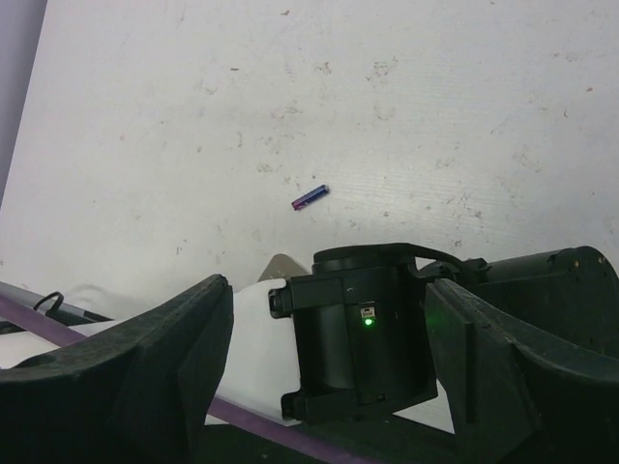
Depth to the purple-blue battery at (x=309, y=196), please. A rough figure will do.
462 mm
distance from camera to the point at (x=597, y=359)? A rough figure will do.
73 mm
I'd like the distance from the camera to the point at (x=381, y=277). A rough figure will do.
201 mm
is the point at (x=560, y=376) more distant from the lens than the point at (x=491, y=411)
Yes or no?
no
Tell me which of the point at (x=613, y=240) and the point at (x=460, y=343) is more distant from the lens.
the point at (x=613, y=240)
Let me know the depth of the point at (x=480, y=181). A rough figure will do.
397 mm
